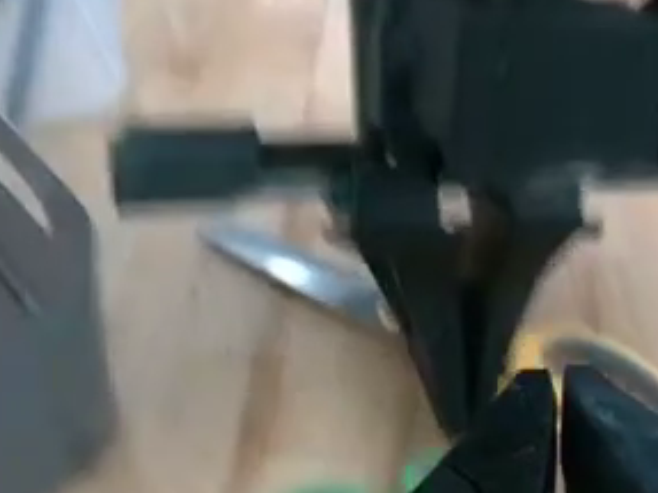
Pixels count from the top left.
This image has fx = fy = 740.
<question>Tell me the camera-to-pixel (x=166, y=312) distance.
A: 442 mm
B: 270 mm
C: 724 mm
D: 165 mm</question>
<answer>B</answer>
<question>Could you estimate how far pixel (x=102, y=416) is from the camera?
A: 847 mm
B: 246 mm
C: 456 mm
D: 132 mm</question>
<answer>B</answer>
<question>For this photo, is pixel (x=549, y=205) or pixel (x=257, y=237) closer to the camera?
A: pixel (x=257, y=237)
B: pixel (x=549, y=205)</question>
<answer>B</answer>
